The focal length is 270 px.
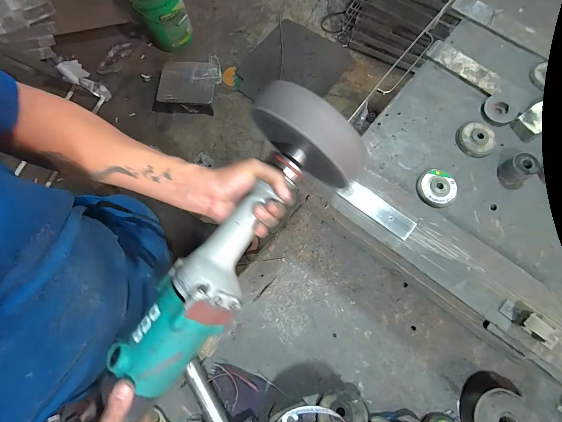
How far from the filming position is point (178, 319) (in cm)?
31.4

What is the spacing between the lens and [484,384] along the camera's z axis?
48.7 centimetres

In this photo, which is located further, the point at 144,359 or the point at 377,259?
the point at 377,259

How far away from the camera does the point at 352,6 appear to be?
5.390 feet

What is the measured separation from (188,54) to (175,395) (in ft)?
6.567

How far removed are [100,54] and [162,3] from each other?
0.643 m

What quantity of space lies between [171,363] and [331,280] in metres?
0.334

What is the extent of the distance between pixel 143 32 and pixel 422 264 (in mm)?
2204

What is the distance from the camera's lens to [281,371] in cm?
51.9

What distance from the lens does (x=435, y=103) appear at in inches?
26.12

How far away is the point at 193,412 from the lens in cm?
50.5

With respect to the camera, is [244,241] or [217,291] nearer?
[217,291]

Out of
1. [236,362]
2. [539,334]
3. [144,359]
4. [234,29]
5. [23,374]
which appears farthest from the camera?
[234,29]

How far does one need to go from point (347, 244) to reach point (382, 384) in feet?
0.862

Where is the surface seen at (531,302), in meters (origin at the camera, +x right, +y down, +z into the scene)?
(0.359, 0.131, 0.394)

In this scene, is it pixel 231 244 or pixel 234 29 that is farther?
pixel 234 29

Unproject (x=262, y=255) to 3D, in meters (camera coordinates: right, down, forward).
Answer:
(-0.040, 0.093, 0.581)

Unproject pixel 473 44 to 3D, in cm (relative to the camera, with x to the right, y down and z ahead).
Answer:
(49.4, -42.7, 70.3)

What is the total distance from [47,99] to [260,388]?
54.8 cm

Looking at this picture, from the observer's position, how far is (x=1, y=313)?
193 mm

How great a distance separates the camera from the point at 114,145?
337mm

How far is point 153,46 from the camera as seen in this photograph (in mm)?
1867

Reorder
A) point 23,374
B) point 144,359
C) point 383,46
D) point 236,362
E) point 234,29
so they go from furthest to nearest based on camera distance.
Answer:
point 234,29 > point 383,46 > point 236,362 > point 144,359 > point 23,374
